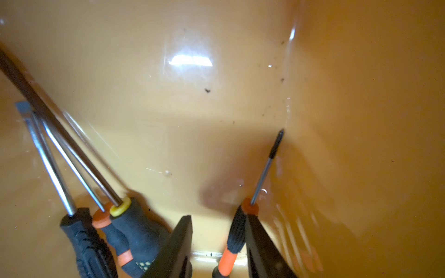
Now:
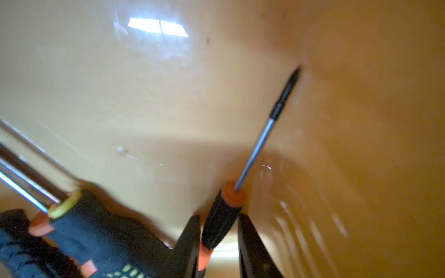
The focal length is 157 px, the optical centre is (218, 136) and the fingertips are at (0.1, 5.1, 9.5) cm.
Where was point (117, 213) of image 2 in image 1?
[151, 218]
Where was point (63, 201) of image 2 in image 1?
[121, 204]
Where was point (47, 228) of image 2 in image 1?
[106, 223]
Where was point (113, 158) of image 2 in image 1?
[159, 177]
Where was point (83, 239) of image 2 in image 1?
[129, 234]
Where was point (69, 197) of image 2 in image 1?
[124, 201]
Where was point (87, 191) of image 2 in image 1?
[134, 199]
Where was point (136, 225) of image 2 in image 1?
[162, 229]
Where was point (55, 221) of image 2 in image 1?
[115, 218]
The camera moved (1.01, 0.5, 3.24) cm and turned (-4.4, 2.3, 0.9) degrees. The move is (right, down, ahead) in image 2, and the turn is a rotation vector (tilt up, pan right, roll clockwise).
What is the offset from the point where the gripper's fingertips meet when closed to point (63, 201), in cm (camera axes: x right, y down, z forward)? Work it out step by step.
In image 1: (121, 204)
Lens distortion: small
With the camera's turn undone = (121, 204) rotated by (4.4, -2.3, -0.9) degrees = (116, 193)
Shift in x = 116 − 63 = 53 px
Pixels from centre = 116 − 218 = -102 px
Depth = (focal length × move right − pixels from centre × move ahead) ÷ shift = (157 × 1.01 − (-102) × 3.24) ÷ 53 = (158.57 − (-330.48)) ÷ 53 = 489.05 ÷ 53 = 9.2 cm
Right of the camera ≈ -9.2 cm
Down from the camera ≈ 3.6 cm
From the fingertips = (right, down, depth) − fingertips = (-9.2, 3.6, 9.2) − (0.1, 5.1, 9.5) = (-9.3, -1.5, -0.3) cm
If I closed now, would that point be between the fingertips? no
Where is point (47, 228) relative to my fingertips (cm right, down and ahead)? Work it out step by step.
In image 1: (106, 223)
Lens distortion: small
With the camera's turn undone = (106, 223) rotated by (4.4, -2.3, -0.9) degrees = (102, 212)
Shift in x = 102 − 47 = 55 px
Pixels from centre = 102 − 218 = -116 px
Depth = (focal length × move right − pixels from centre × move ahead) ÷ shift = (157 × 1.01 − (-116) × 3.24) ÷ 55 = (158.57 − (-375.84)) ÷ 55 = 534.41 ÷ 55 = 9.7 cm
Right of the camera ≈ -10.7 cm
Down from the camera ≈ 5.4 cm
From the fingertips = (right, down, depth) − fingertips = (-10.7, 5.4, 9.7) − (0.1, 5.1, 9.5) = (-10.8, 0.3, 0.2) cm
If I closed now, would that point be between the fingertips? no
